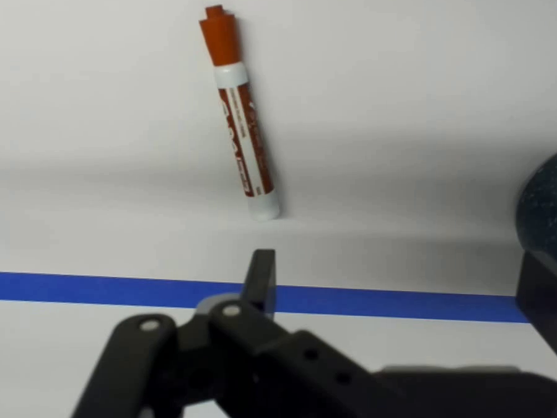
what depth is point 498,258 at
(Unit: centimeters)
30.0 cm
what depth is point 434,152 at
(Unit: centimeters)
26.9 cm
what depth is point 497,250 at
(Unit: centimeters)
29.8 cm
what depth is point 153,203 at
(Unit: centimeters)
28.9 cm
what depth is point 378,13 at
(Unit: centimeters)
23.7 cm
what depth is point 469,74 at
(Unit: centimeters)
24.8 cm
Estimate depth: point 109,237. (Unit: centimeters)
30.1 cm
Length of the straight line joining point 469,74 and point 109,237? (Unit: centimeters)
24.0 cm
